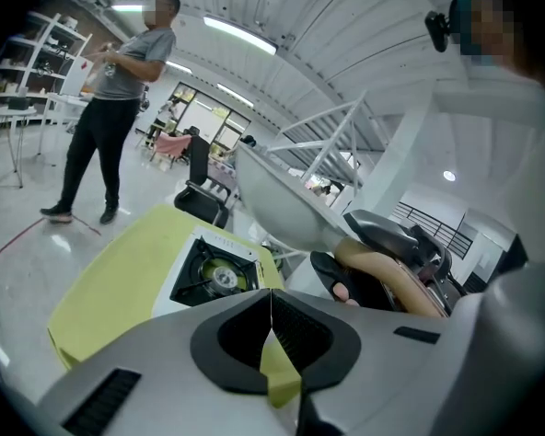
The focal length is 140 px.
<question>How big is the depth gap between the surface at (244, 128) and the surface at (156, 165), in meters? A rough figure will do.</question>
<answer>1.7 m</answer>
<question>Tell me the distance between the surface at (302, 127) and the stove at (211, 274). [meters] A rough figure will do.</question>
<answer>2.0 m</answer>
